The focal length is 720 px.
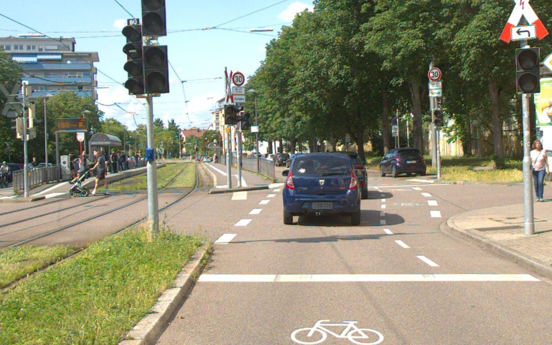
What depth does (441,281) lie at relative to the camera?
838 centimetres

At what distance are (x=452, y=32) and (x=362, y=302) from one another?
27393 mm

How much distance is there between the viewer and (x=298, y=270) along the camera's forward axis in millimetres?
9304

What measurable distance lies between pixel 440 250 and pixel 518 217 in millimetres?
4358

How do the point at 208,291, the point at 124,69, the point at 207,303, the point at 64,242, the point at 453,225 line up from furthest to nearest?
1. the point at 453,225
2. the point at 64,242
3. the point at 124,69
4. the point at 208,291
5. the point at 207,303

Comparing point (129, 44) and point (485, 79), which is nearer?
point (129, 44)

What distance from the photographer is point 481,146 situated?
76.9 meters

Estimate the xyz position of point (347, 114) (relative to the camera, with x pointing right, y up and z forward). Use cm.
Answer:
(602, 467, 6010)

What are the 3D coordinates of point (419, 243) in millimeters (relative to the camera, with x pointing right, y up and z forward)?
(2435, -1149, 12033)

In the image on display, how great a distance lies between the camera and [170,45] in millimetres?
11686

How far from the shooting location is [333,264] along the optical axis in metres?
9.85

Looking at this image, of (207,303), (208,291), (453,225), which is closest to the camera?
(207,303)

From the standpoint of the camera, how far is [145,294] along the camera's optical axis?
6.93 m

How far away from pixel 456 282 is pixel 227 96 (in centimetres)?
2048

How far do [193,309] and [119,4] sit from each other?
632cm

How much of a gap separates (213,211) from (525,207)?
307 inches

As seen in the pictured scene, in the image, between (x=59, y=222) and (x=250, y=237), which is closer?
(x=250, y=237)

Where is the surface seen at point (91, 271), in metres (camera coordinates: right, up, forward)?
(-2.09, -1.07, 8.34)

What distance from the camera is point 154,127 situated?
1196 centimetres

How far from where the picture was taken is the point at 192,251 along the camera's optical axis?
32.6 feet

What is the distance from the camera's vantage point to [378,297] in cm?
751

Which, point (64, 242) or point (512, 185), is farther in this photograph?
point (512, 185)

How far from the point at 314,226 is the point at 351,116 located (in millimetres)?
46456
